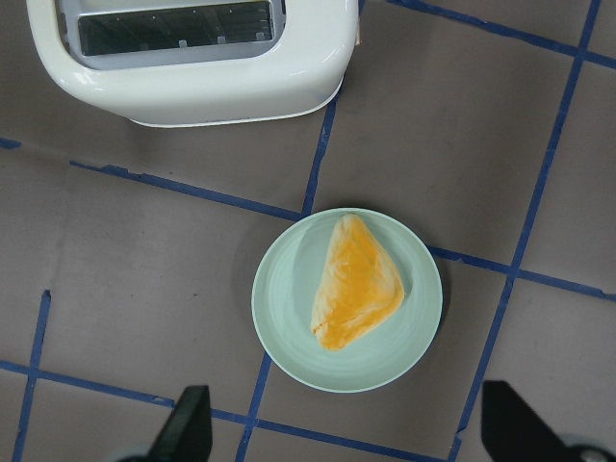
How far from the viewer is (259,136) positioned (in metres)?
0.464

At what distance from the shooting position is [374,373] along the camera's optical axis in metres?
0.488

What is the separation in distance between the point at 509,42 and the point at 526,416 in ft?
1.450

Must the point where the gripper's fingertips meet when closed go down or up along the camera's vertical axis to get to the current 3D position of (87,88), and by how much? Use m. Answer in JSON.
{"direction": "up", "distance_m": 0.153}

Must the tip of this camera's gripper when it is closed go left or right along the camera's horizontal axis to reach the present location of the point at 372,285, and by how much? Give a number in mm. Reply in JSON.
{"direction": "right", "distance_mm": 50}

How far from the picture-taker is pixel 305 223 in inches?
17.97

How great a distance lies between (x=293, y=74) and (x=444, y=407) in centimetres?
40.4

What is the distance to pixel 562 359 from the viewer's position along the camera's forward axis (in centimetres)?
50.6

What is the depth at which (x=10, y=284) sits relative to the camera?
476mm

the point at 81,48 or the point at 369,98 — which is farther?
the point at 369,98

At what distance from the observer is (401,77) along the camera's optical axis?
1.509 ft

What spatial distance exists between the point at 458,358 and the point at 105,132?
0.451 meters

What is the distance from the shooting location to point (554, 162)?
0.476m

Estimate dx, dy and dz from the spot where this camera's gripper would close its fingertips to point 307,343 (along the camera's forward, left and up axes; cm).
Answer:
(32.8, 1.4, -6.5)

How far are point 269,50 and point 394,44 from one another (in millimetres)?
204

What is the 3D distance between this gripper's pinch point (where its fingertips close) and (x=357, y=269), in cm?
27.8

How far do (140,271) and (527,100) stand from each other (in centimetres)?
44.7

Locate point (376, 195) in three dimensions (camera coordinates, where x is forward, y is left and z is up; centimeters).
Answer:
(47.5, -7.1, 3.7)

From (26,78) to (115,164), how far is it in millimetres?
121

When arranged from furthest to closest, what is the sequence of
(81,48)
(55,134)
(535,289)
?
(535,289), (55,134), (81,48)

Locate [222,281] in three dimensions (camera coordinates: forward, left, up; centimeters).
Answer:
(48.3, 9.4, -5.4)

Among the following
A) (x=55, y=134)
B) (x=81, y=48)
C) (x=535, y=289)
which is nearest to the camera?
(x=81, y=48)

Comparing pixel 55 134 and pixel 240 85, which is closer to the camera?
pixel 240 85

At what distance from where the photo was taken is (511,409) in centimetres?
12.6

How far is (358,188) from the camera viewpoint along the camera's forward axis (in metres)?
0.474

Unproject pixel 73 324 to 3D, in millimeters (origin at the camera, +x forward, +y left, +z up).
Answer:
(484, 256, -102)

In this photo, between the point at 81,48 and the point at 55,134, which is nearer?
the point at 81,48
